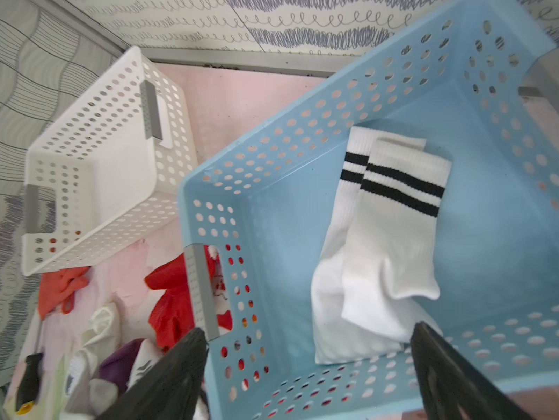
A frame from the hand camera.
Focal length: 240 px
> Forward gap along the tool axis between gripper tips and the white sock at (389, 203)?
The white sock at (389, 203): 13.2 cm.
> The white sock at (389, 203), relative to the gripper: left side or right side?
Right.
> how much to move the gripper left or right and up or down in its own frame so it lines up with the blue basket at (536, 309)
It's 16.3 cm to the right and 4.8 cm down in the gripper's frame.
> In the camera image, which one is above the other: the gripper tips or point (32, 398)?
The gripper tips appear above point (32, 398) in the camera image.
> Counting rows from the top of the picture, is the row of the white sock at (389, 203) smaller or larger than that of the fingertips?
The row number is smaller for the white sock at (389, 203).
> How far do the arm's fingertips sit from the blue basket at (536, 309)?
Close to 17.9 cm.
